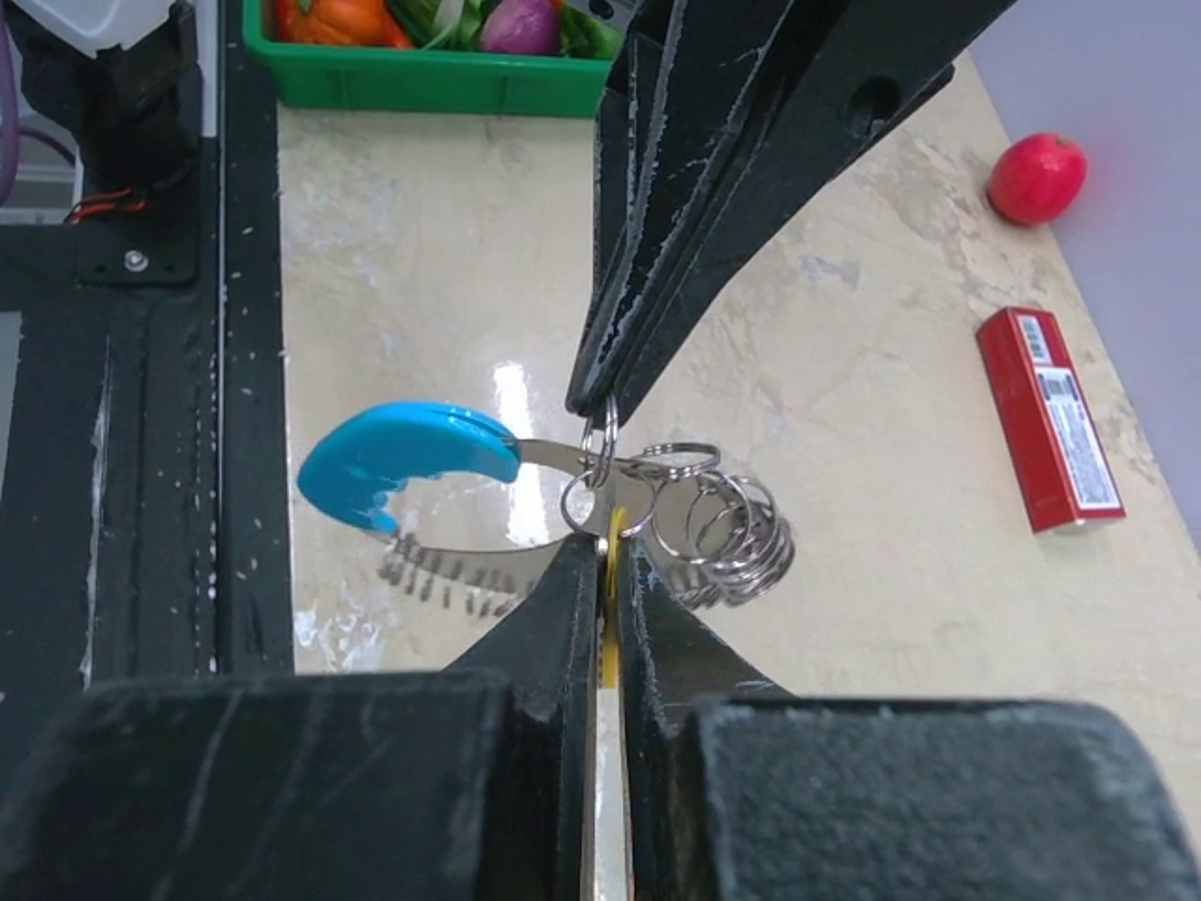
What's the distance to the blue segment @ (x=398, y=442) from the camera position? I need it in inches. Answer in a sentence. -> Looking through the camera, the blue segment @ (x=398, y=442) is about 6.8 in away.
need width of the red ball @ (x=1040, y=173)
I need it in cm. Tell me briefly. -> The red ball @ (x=1040, y=173) is approximately 7.6 cm in width.
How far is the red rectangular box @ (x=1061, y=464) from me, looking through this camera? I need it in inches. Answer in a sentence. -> The distance from the camera to the red rectangular box @ (x=1061, y=464) is 22.0 in.
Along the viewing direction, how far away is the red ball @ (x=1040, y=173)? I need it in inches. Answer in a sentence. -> The camera is separated from the red ball @ (x=1040, y=173) by 26.0 in.
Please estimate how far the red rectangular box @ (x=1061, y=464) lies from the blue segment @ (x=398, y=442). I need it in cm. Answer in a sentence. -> The segment joining the red rectangular box @ (x=1061, y=464) and the blue segment @ (x=398, y=442) has a length of 54.9 cm.
